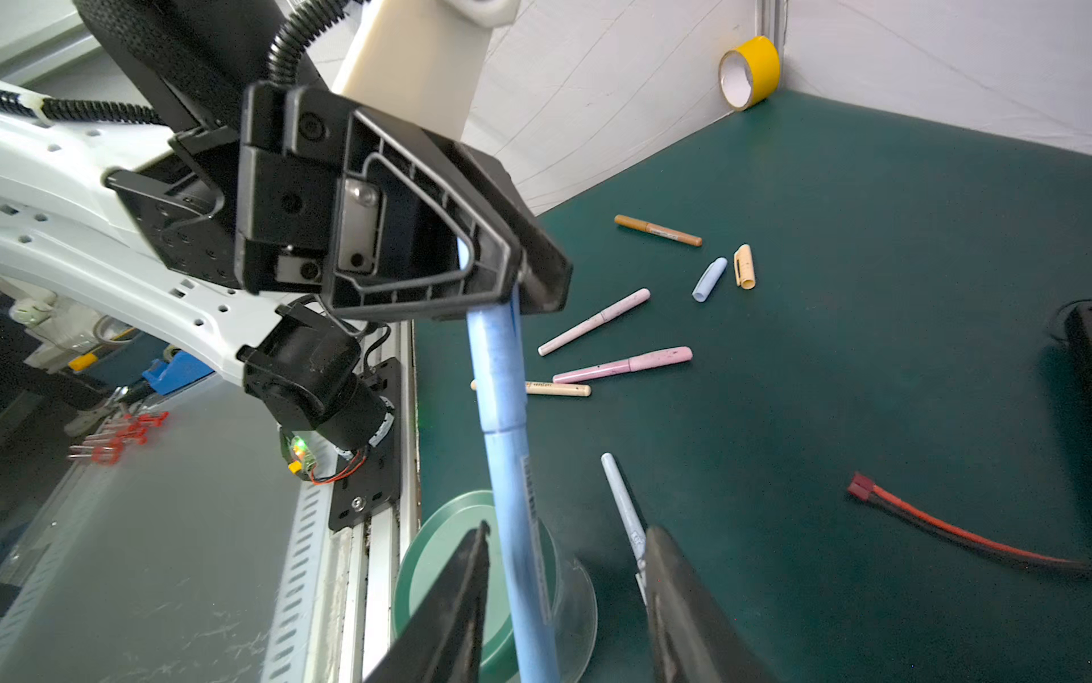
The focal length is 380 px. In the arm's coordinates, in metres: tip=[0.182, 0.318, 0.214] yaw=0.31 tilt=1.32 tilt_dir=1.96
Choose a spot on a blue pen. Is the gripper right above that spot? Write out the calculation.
Blue pen: at (511, 491)
Where the gripper would land: below the image
Gap right in the image ≈ -0.012 m
Gap up in the image ≈ 0.012 m
Image right, in the arm's axes = (cos(yaw), sin(yaw)) = (cos(0.31), sin(0.31)) = (0.952, 0.305)
Image up, in the arm's axes = (-sin(yaw), cos(yaw)) = (-0.305, 0.952)
Move = gap right * image right + gap up * image up = -0.012 * (0.952, 0.305) + 0.012 * (-0.305, 0.952) = (-0.015, 0.008) m
Target = tip + move = (0.182, 0.318) + (-0.015, 0.008) = (0.167, 0.326) m
Length of the move = sqrt((-0.015)^2 + 0.008^2) = 0.017 m
Lined up (within 0.02 m)? 0.017 < 0.02, so yes
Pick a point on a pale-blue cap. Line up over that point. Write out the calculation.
Pale-blue cap: at (708, 279)
Where the gripper would land: below the image
Gap right in the image ≈ 0.112 m
Gap up in the image ≈ 0.302 m
Image right, in the arm's axes = (cos(yaw), sin(yaw)) = (cos(0.31), sin(0.31)) = (0.952, 0.305)
Image up, in the arm's axes = (-sin(yaw), cos(yaw)) = (-0.305, 0.952)
Move = gap right * image right + gap up * image up = 0.112 * (0.952, 0.305) + 0.302 * (-0.305, 0.952) = (0.015, 0.322) m
Target = tip + move = (0.182, 0.318) + (0.015, 0.322) = (0.197, 0.640) m
Length of the move = sqrt(0.015^2 + 0.322^2) = 0.322 m
Lined up to begin with (within 0.02 m)? 0.322 >= 0.02, so no
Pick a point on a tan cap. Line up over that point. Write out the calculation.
Tan cap: at (745, 267)
Where the gripper would land: below the image
Gap right in the image ≈ 0.150 m
Gap up in the image ≈ 0.303 m
Image right, in the arm's axes = (cos(yaw), sin(yaw)) = (cos(0.31), sin(0.31)) = (0.952, 0.305)
Image up, in the arm's axes = (-sin(yaw), cos(yaw)) = (-0.305, 0.952)
Move = gap right * image right + gap up * image up = 0.150 * (0.952, 0.305) + 0.303 * (-0.305, 0.952) = (0.050, 0.334) m
Target = tip + move = (0.182, 0.318) + (0.050, 0.334) = (0.232, 0.652) m
Length of the move = sqrt(0.050^2 + 0.334^2) = 0.338 m
Lined up to begin with (within 0.02 m)? 0.338 >= 0.02, so no
